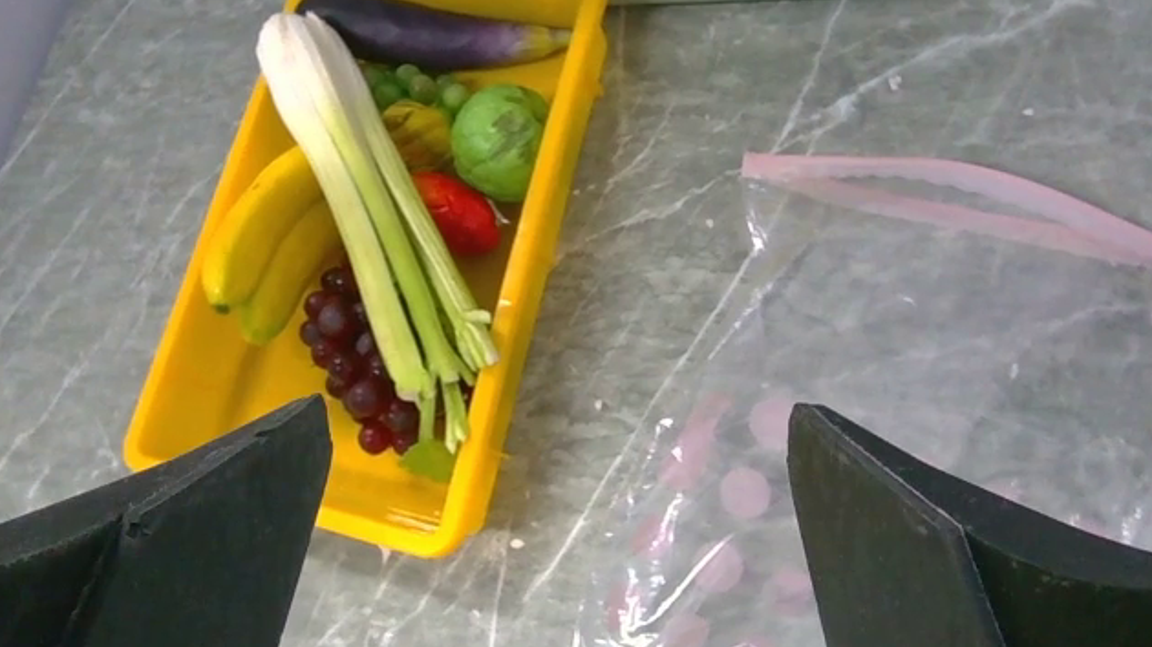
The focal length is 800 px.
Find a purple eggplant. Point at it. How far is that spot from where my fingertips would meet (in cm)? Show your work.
Where the fingertips would meet: at (557, 418), depth: about 14.9 cm
Purple eggplant: at (394, 30), depth: about 55.1 cm
Ahead = object depth - fingertip depth = 55.1 - 14.9 = 40.2 cm
Right of the fingertips: about -13.0 cm
Down from the fingertips: about -21.9 cm
Distance = sqrt(ahead^2 + right^2 + down^2) = sqrt(40.2^2 + (-13.0)^2 + (-21.9)^2) = 47.6 cm
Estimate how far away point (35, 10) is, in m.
0.757
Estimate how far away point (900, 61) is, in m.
0.486
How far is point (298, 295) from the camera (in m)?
0.520
